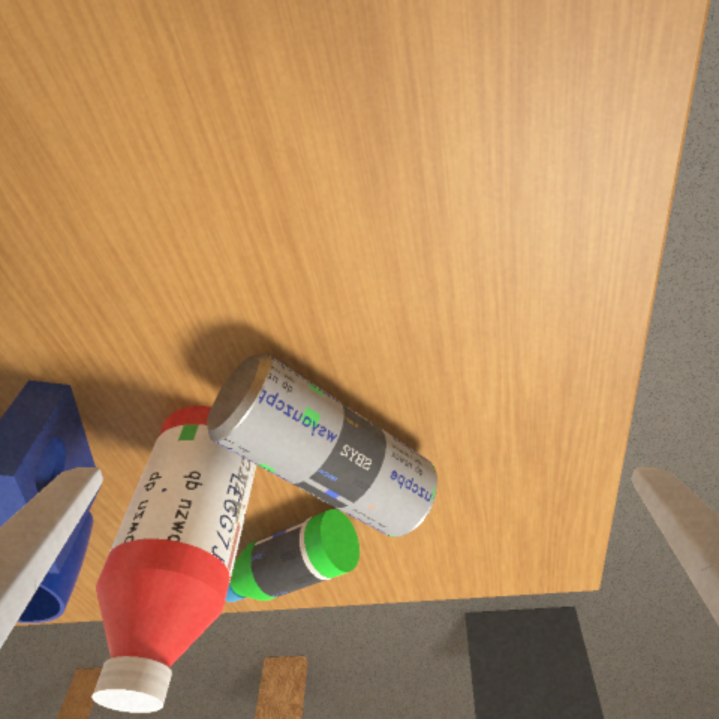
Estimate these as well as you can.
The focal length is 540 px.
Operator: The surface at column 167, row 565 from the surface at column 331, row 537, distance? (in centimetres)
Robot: around 14.4 centimetres
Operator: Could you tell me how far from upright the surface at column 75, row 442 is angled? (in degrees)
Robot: around 0°
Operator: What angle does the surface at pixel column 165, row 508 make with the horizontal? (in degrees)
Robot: around 90°
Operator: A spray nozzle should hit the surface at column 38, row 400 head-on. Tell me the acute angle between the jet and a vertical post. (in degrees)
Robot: around 90°
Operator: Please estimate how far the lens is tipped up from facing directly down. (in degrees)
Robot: around 41°
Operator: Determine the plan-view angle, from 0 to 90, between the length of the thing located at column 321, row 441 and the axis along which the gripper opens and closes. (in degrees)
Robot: around 43°
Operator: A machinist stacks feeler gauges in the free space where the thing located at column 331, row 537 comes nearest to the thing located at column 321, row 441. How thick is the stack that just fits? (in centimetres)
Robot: around 4.4 centimetres
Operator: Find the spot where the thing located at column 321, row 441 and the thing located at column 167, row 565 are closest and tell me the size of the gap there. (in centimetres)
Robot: around 1.5 centimetres
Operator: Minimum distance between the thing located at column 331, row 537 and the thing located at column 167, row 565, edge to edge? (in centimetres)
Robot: around 6.0 centimetres
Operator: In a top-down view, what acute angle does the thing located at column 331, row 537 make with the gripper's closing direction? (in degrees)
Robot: around 37°
